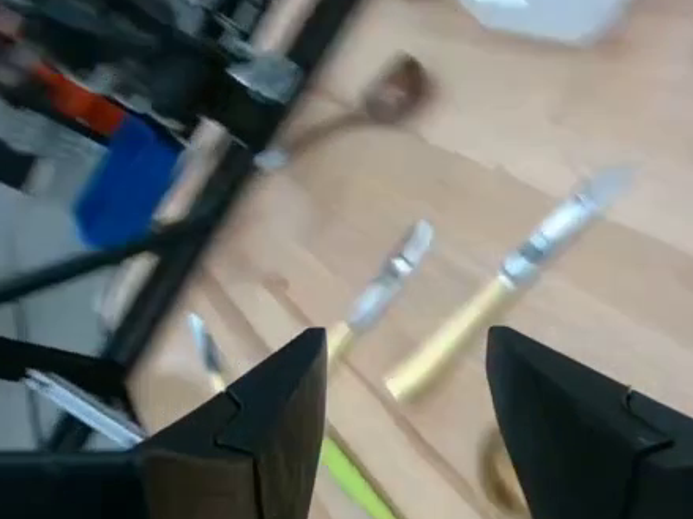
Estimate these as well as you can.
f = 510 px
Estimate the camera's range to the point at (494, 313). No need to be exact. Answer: Approximately 35 cm.
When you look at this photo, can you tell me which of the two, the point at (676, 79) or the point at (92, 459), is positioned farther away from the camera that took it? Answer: The point at (676, 79).
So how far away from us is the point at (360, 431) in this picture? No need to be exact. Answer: Approximately 39 cm.
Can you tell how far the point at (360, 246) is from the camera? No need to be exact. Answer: Approximately 46 cm.
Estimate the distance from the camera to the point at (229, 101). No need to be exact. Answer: Approximately 57 cm.
